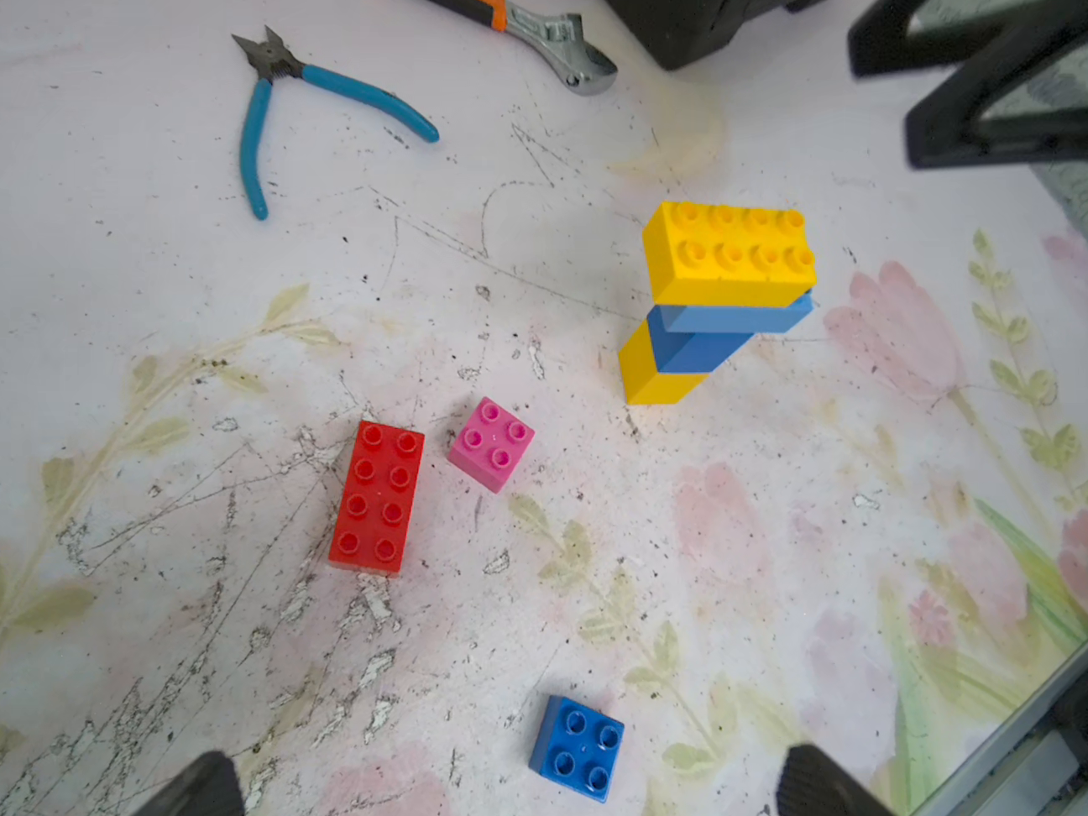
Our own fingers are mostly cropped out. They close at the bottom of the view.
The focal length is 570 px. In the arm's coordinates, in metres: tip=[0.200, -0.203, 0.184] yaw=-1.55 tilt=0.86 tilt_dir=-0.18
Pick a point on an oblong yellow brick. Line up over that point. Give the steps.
Oblong yellow brick: pixel (652, 389)
Where the gripper would land: (425, 731)
Gap right in the picture ≈ 0.114 m
Gap up in the picture ≈ 0.160 m
Picture right, in the arm's axes = (cos(yaw), sin(yaw)) = (cos(-1.55), sin(-1.55)) = (0.021, -1.000)
Picture up, in the arm's axes = (-sin(yaw), cos(yaw)) = (1.000, 0.021)
Move = gap right · picture right + gap up · picture up = 0.114 · (0.021, -1.000) + 0.160 · (1.000, 0.021) = (0.162, -0.111) m
New position = tip + move = (0.200, -0.203) + (0.162, -0.111) = (0.362, -0.314) m
Length of the move = √(0.162² + (-0.111)²) = 0.196 m
Lined up already (within 0.02 m)? 0.196 ≥ 0.02, so no
